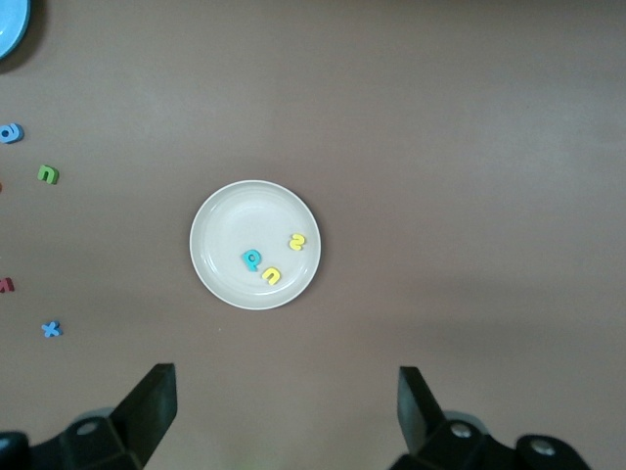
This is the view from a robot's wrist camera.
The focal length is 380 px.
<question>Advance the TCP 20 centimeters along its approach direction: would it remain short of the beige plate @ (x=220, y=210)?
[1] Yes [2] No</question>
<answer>[1]</answer>
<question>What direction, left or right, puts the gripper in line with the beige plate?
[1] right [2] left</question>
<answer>[2]</answer>
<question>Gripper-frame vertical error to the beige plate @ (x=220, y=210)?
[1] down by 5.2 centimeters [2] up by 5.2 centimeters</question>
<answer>[2]</answer>
